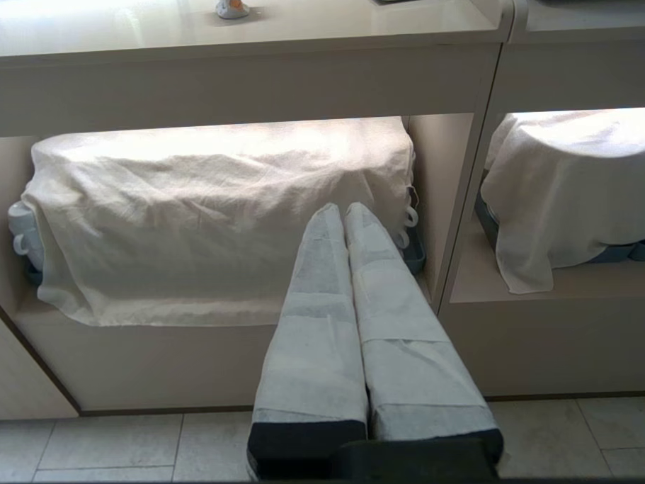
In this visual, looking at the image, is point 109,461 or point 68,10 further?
point 109,461

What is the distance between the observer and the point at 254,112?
0.58 m

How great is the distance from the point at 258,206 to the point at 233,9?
1.126 ft

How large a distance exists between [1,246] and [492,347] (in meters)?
0.99

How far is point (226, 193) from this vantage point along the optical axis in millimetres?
837

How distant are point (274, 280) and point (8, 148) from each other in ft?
1.86

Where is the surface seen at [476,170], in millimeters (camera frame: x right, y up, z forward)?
(222, 104, 670)

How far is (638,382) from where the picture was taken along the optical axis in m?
1.12

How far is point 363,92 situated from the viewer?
0.57 m

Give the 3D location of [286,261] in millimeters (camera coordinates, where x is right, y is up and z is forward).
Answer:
(-67, -35, 852)

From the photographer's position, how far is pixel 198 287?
2.887ft

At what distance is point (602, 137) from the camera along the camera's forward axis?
32.25 inches

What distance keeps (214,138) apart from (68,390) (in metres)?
0.68

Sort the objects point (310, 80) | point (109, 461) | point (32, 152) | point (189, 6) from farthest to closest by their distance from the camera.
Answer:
point (109, 461)
point (32, 152)
point (189, 6)
point (310, 80)

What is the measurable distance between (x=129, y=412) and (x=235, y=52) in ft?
3.13

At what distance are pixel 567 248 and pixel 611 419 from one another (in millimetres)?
531

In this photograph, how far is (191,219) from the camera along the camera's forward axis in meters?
0.84

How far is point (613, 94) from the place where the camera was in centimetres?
59.1

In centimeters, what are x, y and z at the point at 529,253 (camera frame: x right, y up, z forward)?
(39.4, -2.1, 88.6)

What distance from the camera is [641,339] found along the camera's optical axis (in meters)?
0.99

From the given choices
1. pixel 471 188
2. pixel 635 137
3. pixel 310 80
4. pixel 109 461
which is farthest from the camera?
pixel 109 461

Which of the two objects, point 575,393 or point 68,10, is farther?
point 575,393

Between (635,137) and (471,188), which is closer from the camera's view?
(471,188)
